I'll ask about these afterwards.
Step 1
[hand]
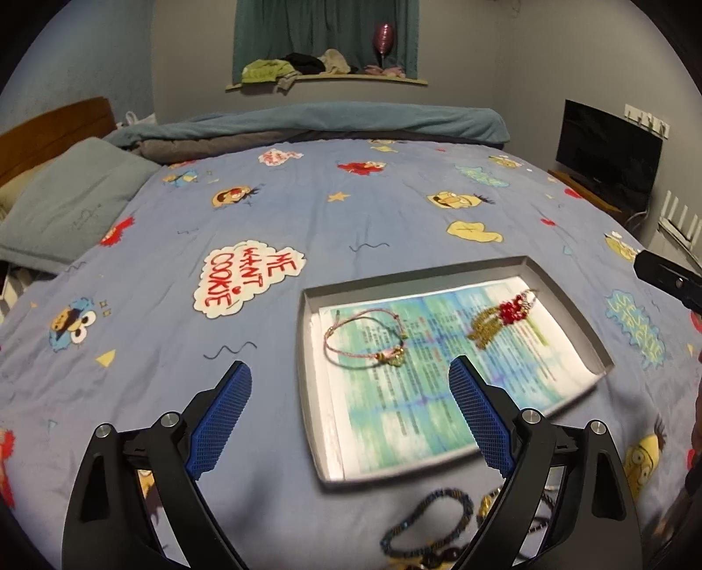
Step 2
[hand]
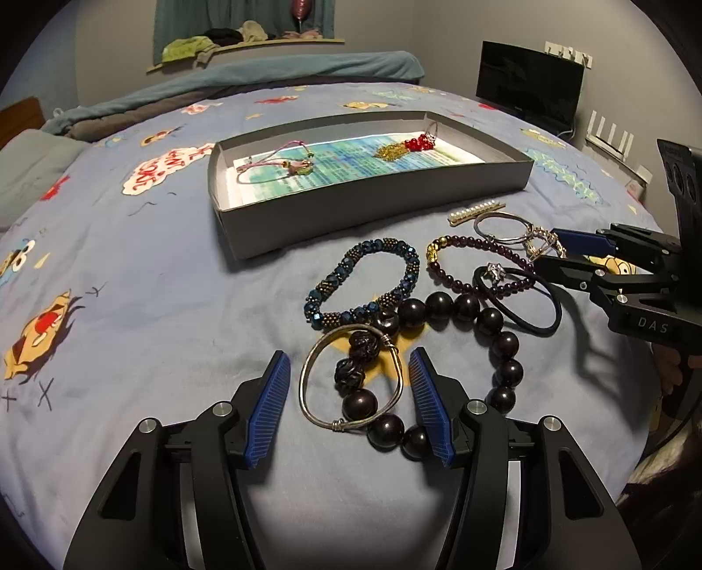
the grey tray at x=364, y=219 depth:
17.4 centimeters
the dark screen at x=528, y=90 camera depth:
94.5 centimeters
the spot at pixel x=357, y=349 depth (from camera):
11.2 centimeters
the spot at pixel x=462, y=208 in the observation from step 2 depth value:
19.5 centimeters
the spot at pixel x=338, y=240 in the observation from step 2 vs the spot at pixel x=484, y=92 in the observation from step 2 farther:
the spot at pixel x=484, y=92 in the observation from step 2
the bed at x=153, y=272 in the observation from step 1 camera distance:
33.8 centimeters
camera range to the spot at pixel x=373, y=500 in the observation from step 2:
7.6 centimeters
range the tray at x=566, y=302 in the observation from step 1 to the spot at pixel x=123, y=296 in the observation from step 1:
59.1 centimeters
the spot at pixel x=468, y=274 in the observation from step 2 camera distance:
14.6 centimeters
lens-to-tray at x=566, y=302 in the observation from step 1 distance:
24.2 centimeters
